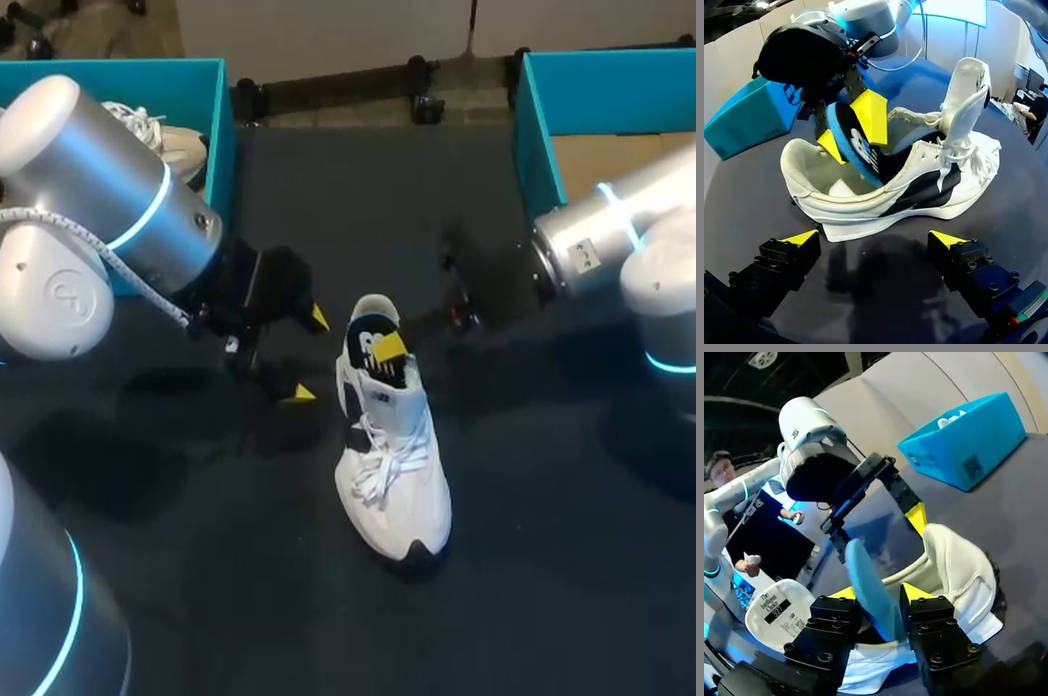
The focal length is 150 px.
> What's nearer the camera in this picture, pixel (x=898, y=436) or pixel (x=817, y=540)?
Pixel (x=898, y=436).
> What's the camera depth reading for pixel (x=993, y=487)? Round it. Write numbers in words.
Nine inches.
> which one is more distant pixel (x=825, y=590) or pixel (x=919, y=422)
Pixel (x=919, y=422).
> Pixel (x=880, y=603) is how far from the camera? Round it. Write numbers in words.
Four inches.
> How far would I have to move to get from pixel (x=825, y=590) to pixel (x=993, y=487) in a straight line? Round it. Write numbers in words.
Twenty inches.
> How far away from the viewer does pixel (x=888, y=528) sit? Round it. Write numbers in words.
Sixteen inches.
